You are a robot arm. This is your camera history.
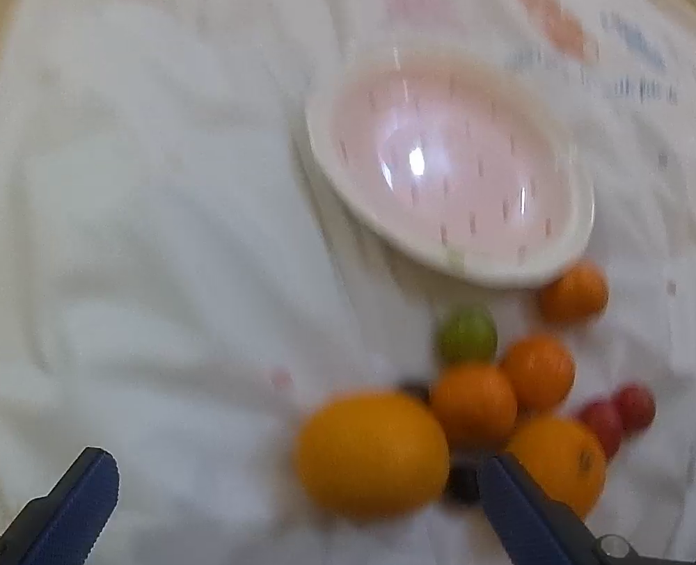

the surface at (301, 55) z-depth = 282 mm
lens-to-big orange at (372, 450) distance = 148 mm
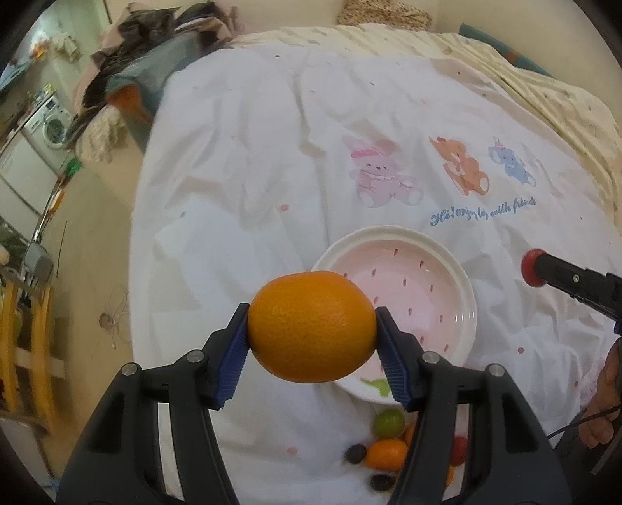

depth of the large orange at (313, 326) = 87 mm
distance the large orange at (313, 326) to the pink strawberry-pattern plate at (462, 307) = 232 mm
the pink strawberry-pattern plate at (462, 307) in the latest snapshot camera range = 234 mm
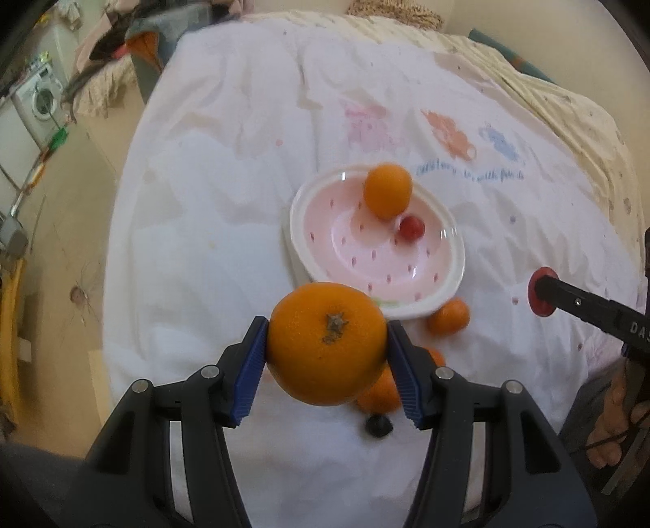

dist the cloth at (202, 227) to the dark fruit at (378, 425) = 241 mm
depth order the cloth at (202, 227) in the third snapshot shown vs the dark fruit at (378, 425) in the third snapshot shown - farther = the cloth
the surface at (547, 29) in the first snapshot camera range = 373 mm
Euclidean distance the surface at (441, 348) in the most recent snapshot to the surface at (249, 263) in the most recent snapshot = 207 mm
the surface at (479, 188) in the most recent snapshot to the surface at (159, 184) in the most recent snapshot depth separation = 103 mm
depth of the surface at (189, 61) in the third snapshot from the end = 257 mm
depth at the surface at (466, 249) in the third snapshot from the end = 250 mm
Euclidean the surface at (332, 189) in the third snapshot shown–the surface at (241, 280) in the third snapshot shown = 152 mm
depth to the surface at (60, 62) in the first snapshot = 235 mm
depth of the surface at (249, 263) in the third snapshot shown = 223 mm
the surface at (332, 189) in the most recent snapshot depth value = 288 mm
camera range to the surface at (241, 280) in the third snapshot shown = 212 mm
